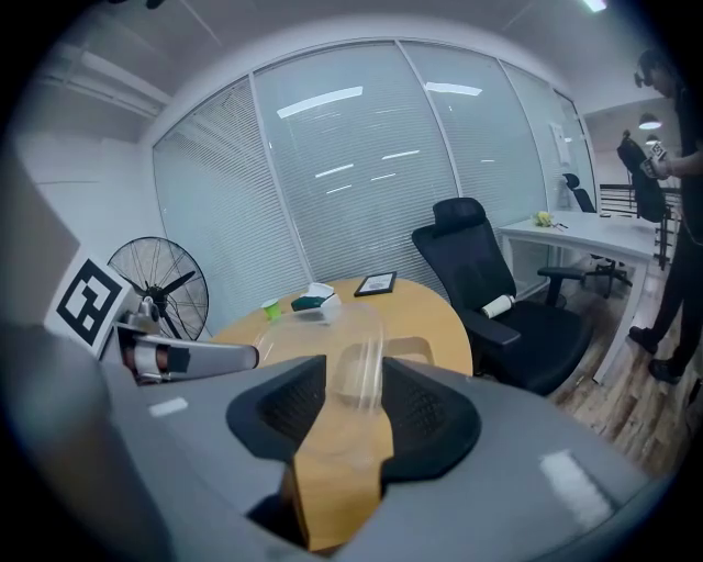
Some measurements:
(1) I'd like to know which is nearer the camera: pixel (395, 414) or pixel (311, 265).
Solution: From the camera's viewpoint, the closer of pixel (395, 414) and pixel (311, 265) is pixel (395, 414).
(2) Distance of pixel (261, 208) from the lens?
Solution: Pixel (261, 208) is at a depth of 90.7 cm.
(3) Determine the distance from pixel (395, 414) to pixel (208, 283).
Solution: The vector from pixel (395, 414) to pixel (208, 283) has a length of 149.0 cm.
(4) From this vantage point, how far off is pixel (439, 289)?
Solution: The camera sees pixel (439, 289) at a depth of 106.3 cm.
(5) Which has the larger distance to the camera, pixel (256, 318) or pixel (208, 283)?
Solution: Of pixel (256, 318) and pixel (208, 283), the one with the larger depth is pixel (208, 283).
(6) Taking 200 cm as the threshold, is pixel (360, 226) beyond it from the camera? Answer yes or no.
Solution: No.
